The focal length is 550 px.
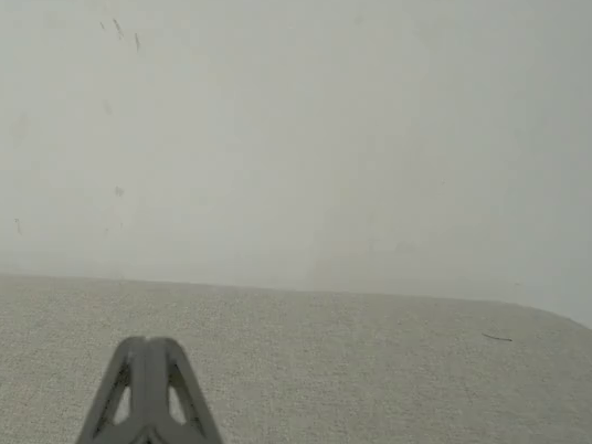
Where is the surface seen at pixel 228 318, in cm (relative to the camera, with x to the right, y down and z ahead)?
(-5.2, 7.5, 42.1)

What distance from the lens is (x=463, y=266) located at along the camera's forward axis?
66.0 centimetres

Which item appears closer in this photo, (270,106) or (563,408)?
(563,408)

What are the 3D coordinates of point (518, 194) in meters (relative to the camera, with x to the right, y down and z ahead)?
(0.219, -0.024, 0.631)

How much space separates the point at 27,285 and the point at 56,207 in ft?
0.61

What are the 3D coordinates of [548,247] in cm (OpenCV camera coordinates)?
(25.9, 3.1, 65.7)

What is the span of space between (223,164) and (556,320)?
335mm

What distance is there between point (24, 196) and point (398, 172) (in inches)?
16.07

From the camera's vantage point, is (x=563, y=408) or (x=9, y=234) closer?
(x=563, y=408)

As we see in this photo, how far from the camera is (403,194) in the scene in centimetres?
62.0

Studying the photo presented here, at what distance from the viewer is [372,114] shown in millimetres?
582

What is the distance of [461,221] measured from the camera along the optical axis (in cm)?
63.9

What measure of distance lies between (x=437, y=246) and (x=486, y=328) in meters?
0.18

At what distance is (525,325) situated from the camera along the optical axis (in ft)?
1.65

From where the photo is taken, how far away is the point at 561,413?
1.248ft

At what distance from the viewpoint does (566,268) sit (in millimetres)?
669

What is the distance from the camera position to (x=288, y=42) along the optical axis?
0.55 m

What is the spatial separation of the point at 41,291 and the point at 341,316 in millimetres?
248

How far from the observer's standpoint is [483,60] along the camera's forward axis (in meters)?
0.57

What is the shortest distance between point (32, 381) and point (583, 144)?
1.819 feet

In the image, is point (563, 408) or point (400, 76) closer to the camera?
point (563, 408)
